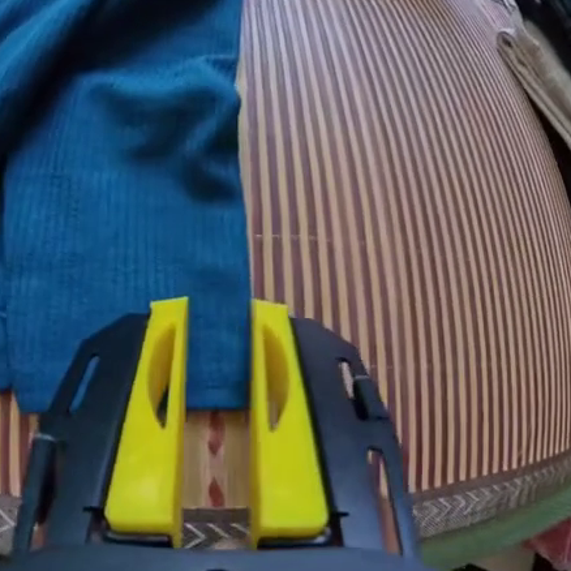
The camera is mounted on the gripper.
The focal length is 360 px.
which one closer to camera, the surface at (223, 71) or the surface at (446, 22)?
The surface at (223, 71)

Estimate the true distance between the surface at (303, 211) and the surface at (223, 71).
Approximately 11.7 centimetres

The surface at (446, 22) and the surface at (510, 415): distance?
Approximately 44.2 centimetres

